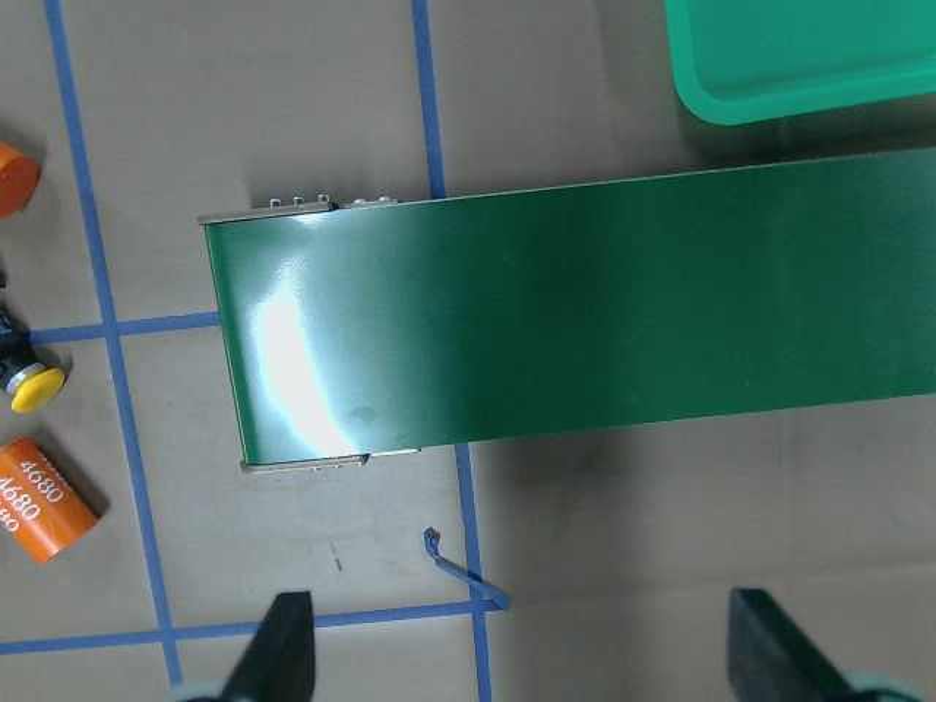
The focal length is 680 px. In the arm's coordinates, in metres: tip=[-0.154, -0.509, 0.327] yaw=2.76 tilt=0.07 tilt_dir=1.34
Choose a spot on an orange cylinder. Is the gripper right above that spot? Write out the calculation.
Orange cylinder: pixel (44, 512)
Going straight down, the gripper lands at: (487, 375)
Error right in the image ≈ -0.302 m
Error up in the image ≈ -0.098 m
Image right, in the arm's axes = (cos(yaw), sin(yaw)) = (cos(2.76), sin(2.76)) = (-0.928, 0.372)
Image up, in the arm's axes = (-sin(yaw), cos(yaw)) = (-0.372, -0.928)
Move = error right * image right + error up * image up = -0.302 * (-0.928, 0.372) + (-0.098) * (-0.372, -0.928) = (0.317, -0.021) m
New position = tip + move = (-0.154, -0.509) + (0.317, -0.021) = (0.163, -0.530) m
Distance to move = sqrt(0.317^2 + (-0.021)^2) = 0.318 m
Lined up (within 0.02 m)? 0.318 >= 0.02, so no
